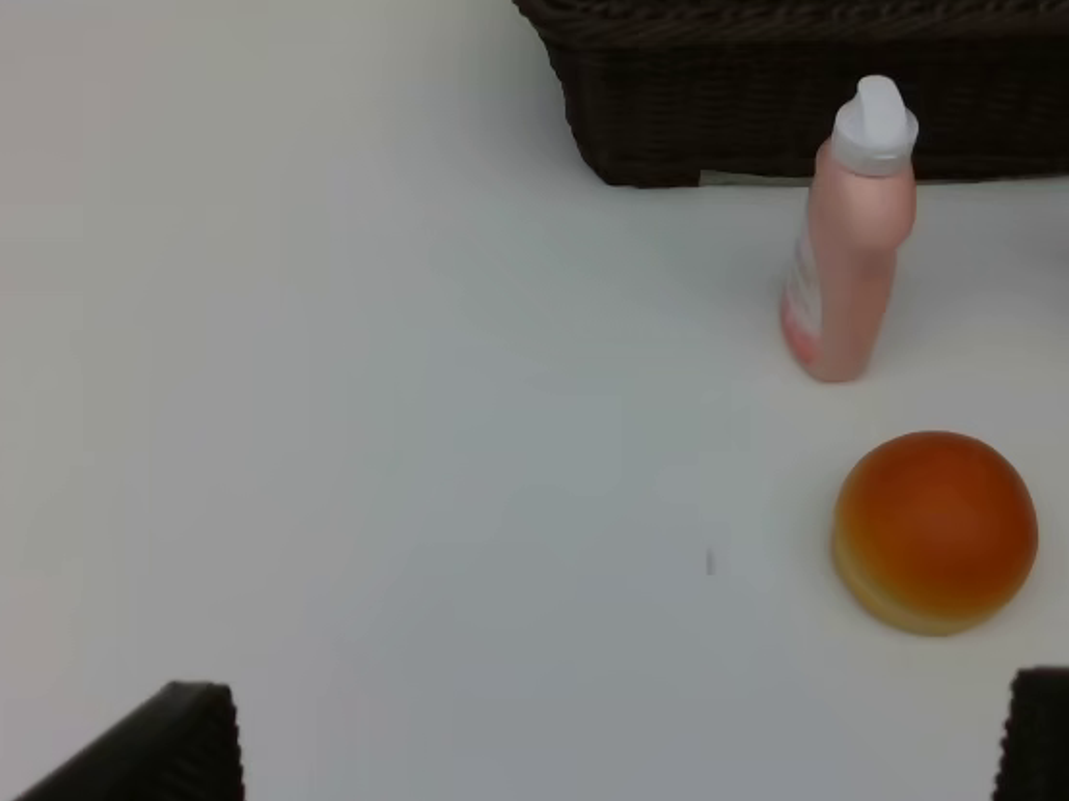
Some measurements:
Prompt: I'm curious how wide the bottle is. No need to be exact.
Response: approximately 36 millimetres

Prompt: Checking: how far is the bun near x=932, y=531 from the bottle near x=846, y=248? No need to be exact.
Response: approximately 106 millimetres

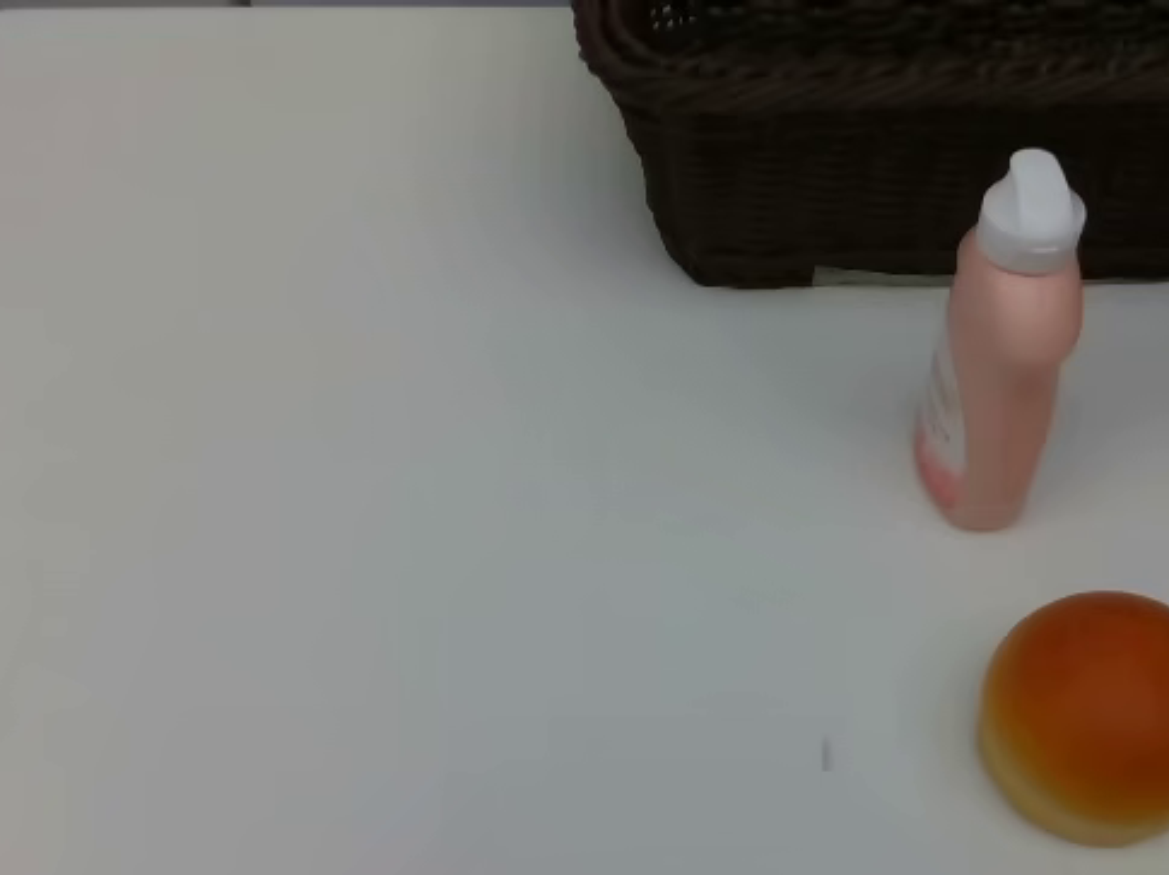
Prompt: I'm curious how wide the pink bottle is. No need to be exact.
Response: approximately 38 millimetres

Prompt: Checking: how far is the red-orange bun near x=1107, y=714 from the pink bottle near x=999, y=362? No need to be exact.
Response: approximately 105 millimetres

